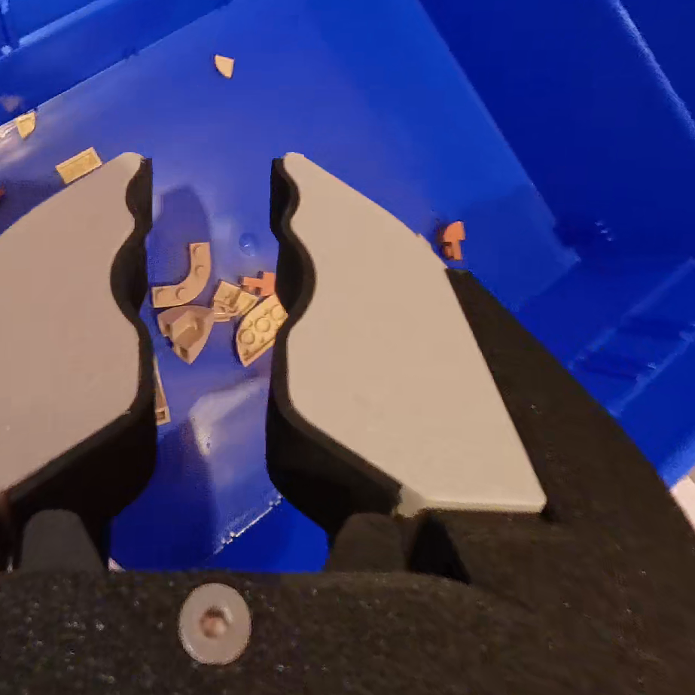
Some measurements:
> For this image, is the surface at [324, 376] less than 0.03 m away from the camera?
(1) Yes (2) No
(2)
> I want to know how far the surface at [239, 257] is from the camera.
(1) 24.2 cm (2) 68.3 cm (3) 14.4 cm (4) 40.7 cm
(1)
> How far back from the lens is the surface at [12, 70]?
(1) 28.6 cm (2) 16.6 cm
(2)
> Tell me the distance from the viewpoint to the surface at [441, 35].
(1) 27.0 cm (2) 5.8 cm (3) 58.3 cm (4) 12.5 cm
(1)
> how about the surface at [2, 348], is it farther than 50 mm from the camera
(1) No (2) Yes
(2)
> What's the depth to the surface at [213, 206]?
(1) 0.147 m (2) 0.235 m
(2)
